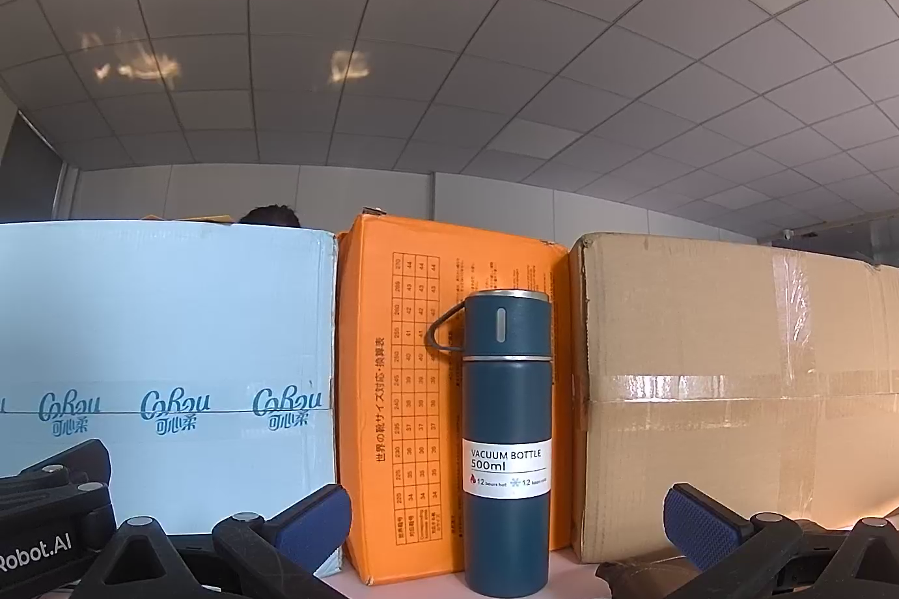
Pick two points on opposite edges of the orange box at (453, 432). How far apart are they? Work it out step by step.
Physical size ≈ 29.0 cm
Edge pixels: (452, 224), (454, 572)
Size in pixels = √((454 - 452)² + (572 - 224)²) = 348 px
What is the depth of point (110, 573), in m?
0.061
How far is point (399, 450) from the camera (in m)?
0.363
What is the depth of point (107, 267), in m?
0.259
